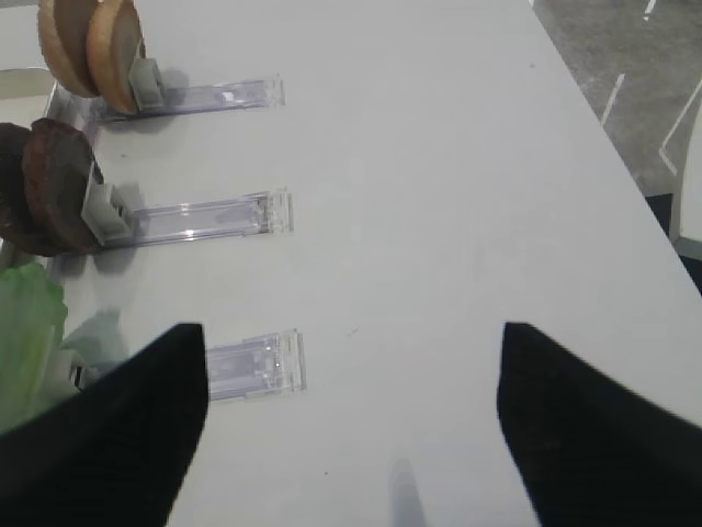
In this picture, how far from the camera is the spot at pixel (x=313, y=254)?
Somewhere near 394 millimetres.
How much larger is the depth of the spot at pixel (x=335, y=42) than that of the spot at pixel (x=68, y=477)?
The spot at pixel (x=335, y=42) is farther by 480 millimetres.
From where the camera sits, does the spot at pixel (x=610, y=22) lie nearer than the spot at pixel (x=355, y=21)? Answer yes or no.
No.
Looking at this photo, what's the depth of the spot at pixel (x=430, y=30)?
553 millimetres.
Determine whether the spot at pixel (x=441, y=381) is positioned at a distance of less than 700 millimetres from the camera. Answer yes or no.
Yes.
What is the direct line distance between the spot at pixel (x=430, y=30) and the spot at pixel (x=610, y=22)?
I'd say 1519 millimetres.
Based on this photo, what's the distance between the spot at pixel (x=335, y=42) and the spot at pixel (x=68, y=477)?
I get 535 millimetres.
